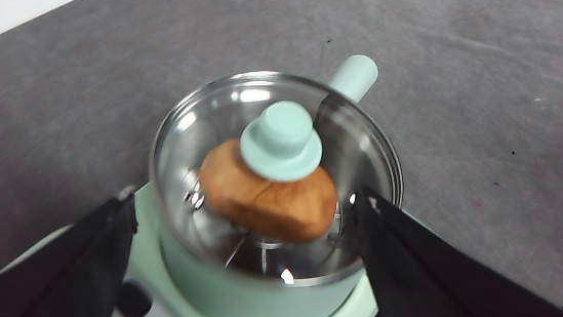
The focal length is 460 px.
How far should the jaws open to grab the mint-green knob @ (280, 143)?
I'd put it at 4.5cm.

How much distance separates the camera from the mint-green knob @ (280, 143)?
Around 26.6cm.

